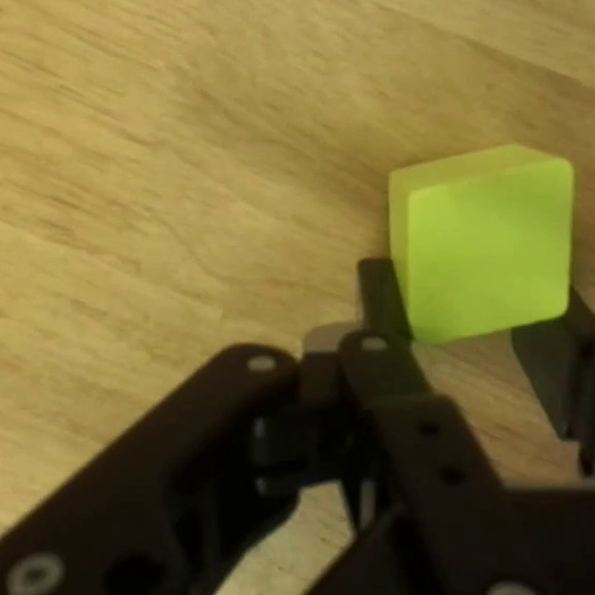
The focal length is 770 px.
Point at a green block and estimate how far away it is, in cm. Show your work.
Position in the image: (477, 205)
Opposite edges: (469, 153), (507, 327)
Size in the image = sqrt((507 - 469)^2 + (327 - 153)^2) = 178 px
Actual size: about 3.5 cm
Distance from the camera = focal length * actual size / size in the image = 770 * 3.5 / 178 = 15.1 cm
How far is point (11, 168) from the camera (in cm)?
17.8
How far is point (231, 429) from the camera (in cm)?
10.4
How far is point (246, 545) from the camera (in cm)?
11.4
